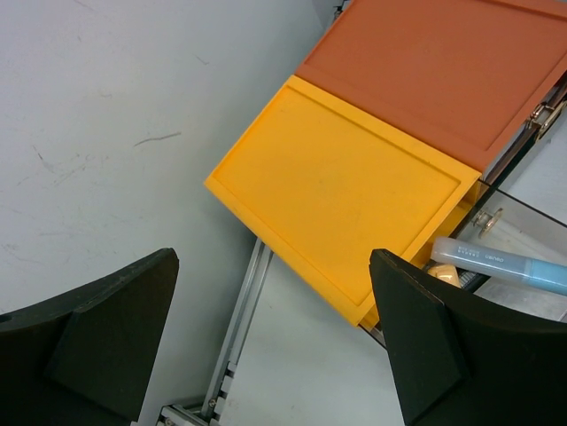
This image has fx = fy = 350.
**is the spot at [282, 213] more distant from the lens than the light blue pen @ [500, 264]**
yes

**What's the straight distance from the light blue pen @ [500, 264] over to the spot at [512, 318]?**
25.1 centimeters

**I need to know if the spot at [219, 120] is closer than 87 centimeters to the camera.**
yes

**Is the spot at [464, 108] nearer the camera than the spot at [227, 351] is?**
yes

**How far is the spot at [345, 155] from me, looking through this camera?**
33.4 centimeters

